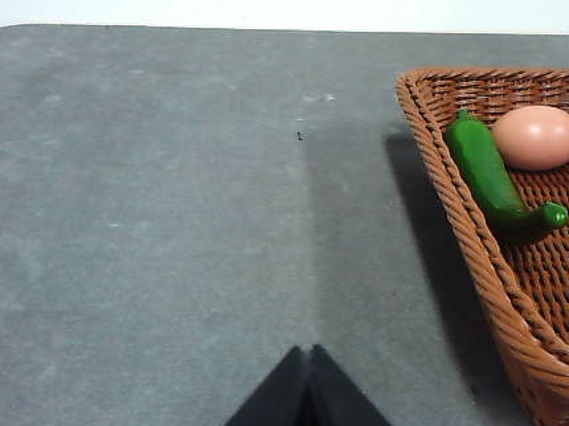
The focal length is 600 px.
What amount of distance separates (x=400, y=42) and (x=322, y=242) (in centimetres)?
40.4

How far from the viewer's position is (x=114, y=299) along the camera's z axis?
318 millimetres

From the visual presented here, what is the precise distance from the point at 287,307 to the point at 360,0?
0.495m

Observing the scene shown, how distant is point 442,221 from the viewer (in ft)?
1.250

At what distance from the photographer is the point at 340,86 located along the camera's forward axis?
57.4 centimetres

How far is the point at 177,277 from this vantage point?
0.334 metres

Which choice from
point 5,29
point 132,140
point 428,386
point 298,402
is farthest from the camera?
point 5,29

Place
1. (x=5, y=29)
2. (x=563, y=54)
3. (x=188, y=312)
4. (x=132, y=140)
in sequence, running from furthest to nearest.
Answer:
(x=5, y=29) > (x=563, y=54) > (x=132, y=140) > (x=188, y=312)

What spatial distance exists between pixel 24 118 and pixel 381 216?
310mm

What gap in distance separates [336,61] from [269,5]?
0.422 feet

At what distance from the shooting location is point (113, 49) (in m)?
0.652

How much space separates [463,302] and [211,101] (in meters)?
0.311

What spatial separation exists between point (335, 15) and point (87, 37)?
283 mm

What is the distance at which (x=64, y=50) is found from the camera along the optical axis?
2.120 feet

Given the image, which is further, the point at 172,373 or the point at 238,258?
the point at 238,258

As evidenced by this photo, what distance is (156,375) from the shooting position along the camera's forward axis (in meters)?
0.276

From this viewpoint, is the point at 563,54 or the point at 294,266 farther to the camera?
the point at 563,54

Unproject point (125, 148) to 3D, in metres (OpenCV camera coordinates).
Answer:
(-0.120, -0.048, 0.460)

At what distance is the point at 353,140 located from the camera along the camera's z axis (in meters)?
0.478

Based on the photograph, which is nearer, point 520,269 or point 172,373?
point 172,373

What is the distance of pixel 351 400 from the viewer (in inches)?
3.74

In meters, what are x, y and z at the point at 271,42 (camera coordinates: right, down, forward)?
(-0.014, -0.192, 0.681)

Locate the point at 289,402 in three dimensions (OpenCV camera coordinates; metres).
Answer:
(0.001, 0.030, 0.095)
